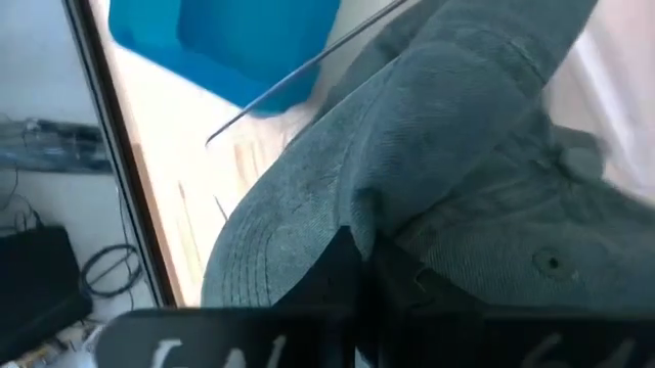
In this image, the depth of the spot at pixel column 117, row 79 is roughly 39.0 cm.
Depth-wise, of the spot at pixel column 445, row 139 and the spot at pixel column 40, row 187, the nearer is the spot at pixel column 445, row 139.
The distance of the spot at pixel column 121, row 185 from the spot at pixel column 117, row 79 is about 12.9 cm.
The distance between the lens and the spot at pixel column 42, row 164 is 120.1 cm.
